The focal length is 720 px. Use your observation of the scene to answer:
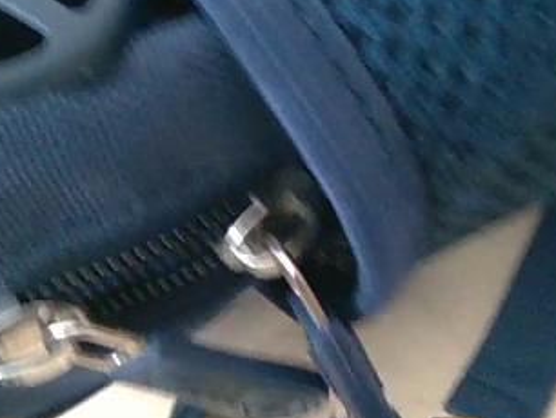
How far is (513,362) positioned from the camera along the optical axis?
19.2 centimetres

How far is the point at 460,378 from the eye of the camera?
0.20m

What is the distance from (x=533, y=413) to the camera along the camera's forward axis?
0.599 ft

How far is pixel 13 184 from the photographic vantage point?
8.2 cm

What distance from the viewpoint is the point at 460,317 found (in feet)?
0.69

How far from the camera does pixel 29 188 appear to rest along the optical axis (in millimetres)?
83

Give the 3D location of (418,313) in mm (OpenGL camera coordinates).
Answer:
(42, -31, -220)

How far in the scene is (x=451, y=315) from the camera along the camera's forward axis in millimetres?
212

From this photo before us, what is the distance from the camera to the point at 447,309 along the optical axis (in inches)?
8.39

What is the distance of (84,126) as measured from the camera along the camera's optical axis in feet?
0.28
